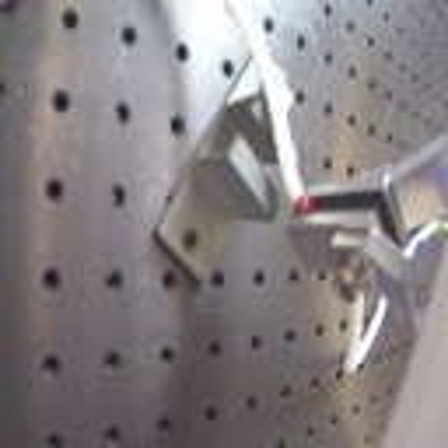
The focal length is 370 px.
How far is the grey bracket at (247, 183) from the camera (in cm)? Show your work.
Real span ≈ 3.3 cm
Edges: (198, 157), (275, 198)
Apparent span = √((275 − 198)² + (198 − 157)²) = 87 px
Distance from the camera = focal length × real span ÷ apparent span = 370 × 3.3 ÷ 87 = 14.0 cm
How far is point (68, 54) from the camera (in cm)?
12.1
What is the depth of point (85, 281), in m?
0.129
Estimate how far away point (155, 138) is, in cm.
14.4
